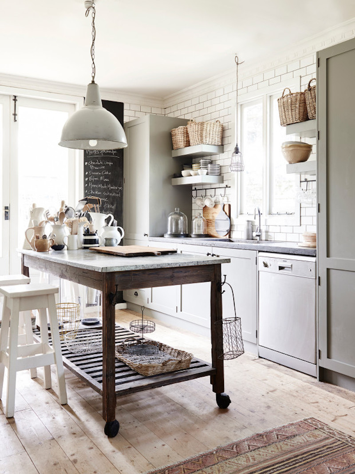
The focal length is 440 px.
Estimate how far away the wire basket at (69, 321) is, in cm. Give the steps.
Endpoints: (59, 303), (63, 339)
Real size ~ 36.1 cm
Apparent size = sqrt((63 - 59)**2 + (339 - 303)**2) = 36 px
Depth = focal length * real size / apparent size = 440 * 36.1 / 36 = 441.2 cm
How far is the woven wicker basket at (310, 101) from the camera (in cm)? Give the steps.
Endpoints: (311, 78), (310, 119)
Real size ~ 34.4 cm
Apparent size = sqrt((311 - 310)**2 + (119 - 78)**2) = 41 px
Depth = focal length * real size / apparent size = 440 * 34.4 / 41 = 369.2 cm
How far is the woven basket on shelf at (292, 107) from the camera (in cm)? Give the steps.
Endpoints: (286, 88), (286, 126)
Real size ~ 33.3 cm
Apparent size = 126 - 88 = 38 px
Depth = focal length * real size / apparent size = 440 * 33.3 / 38 = 385.6 cm
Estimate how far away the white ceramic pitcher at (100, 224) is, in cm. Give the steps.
Endpoints: (90, 217), (113, 217)
Real size ~ 20.7 cm
Apparent size = 113 - 90 = 23 px
Depth = focal length * real size / apparent size = 440 * 20.7 / 23 = 396.0 cm
